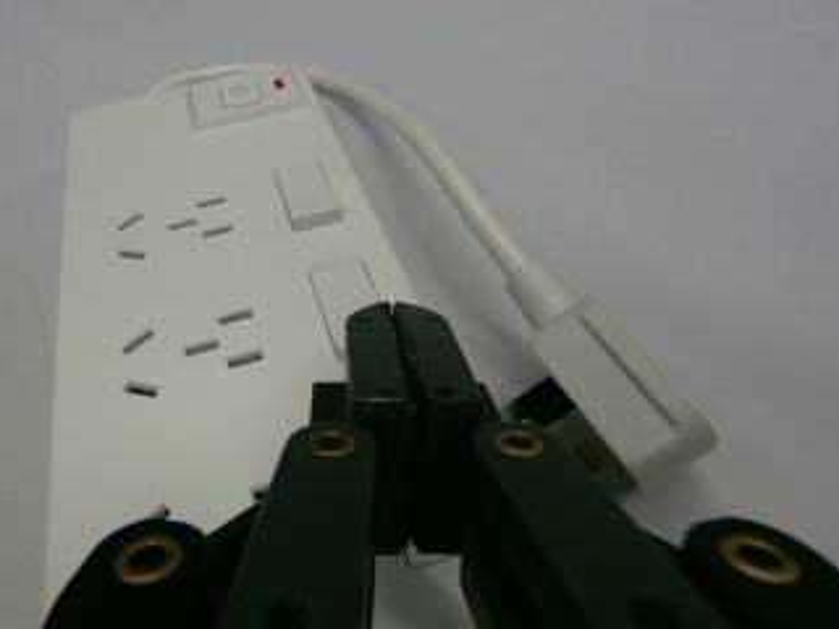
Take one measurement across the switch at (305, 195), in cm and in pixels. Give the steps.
Physical size ≈ 1.3 cm
Edges: (284, 203), (329, 188)
Size in the image = √((329 - 284)² + (203 - 188)²) = 47 px
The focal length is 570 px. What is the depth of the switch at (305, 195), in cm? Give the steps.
Distance from the camera = focal length · physical size / size in the image = 570 · 1.3 / 47 = 15.8 cm
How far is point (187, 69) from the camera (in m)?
0.262
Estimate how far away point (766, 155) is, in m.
0.191
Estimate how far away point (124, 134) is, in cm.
18.6
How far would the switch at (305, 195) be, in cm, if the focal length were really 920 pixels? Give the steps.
Distance from the camera = focal length · physical size / size in the image = 920 · 1.3 / 47 = 25.4 cm
